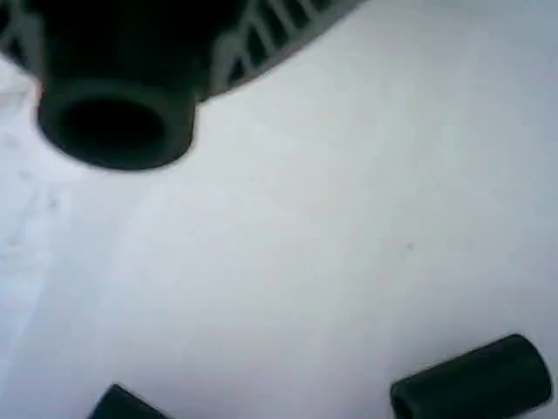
(1) Please tell me the depth of the surface at (399, 216) as seen from the camera.
A. 23.5 cm
B. 49.6 cm
C. 34.1 cm
Solution: A
(2) Quick one: depth of the surface at (513, 45)?
A. 22.2 cm
B. 31.7 cm
C. 45.3 cm
Solution: A
(3) Checking: how far is the surface at (513, 45) from the surface at (399, 216)?
A. 23.6 cm
B. 11.3 cm
Solution: B
(4) please estimate depth for the surface at (370, 297)
A. 23.7 cm
B. 13.2 cm
Solution: A
